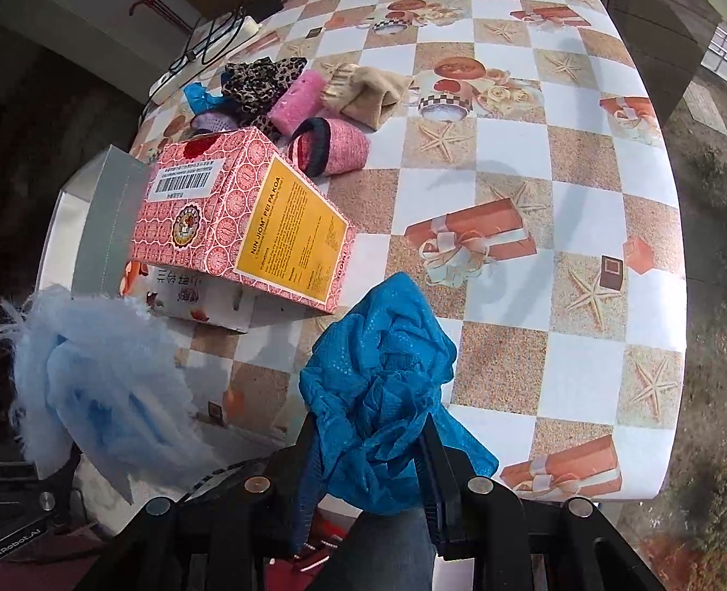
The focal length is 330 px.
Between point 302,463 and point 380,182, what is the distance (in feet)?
0.820

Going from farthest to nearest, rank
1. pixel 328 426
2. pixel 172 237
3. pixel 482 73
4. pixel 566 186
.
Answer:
pixel 482 73 > pixel 566 186 > pixel 172 237 > pixel 328 426

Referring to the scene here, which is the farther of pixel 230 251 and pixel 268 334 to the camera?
pixel 268 334

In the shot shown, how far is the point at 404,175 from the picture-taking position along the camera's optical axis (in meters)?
0.278

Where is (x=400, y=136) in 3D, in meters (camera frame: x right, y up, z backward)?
(0.034, 0.149, -0.287)

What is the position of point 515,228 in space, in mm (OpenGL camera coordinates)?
(117, 55, -239)

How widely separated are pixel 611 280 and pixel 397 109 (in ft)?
0.809

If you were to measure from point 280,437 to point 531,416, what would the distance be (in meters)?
0.204

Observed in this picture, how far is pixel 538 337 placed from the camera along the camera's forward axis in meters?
0.218

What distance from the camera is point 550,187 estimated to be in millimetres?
234

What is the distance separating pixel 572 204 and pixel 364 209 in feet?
0.576

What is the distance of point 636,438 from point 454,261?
0.669 feet

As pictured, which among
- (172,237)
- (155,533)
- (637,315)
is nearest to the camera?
(155,533)

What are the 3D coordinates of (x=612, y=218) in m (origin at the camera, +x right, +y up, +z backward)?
(0.199, 0.069, -0.212)

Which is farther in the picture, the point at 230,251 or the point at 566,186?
the point at 566,186

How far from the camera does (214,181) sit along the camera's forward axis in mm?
142

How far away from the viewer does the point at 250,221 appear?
0.161 m

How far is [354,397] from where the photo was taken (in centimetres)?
11.0

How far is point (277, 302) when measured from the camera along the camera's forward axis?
292 mm

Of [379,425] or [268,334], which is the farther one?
[268,334]

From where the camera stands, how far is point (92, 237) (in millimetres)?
299

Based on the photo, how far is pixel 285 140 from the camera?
0.329 meters

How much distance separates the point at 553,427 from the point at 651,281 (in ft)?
0.467
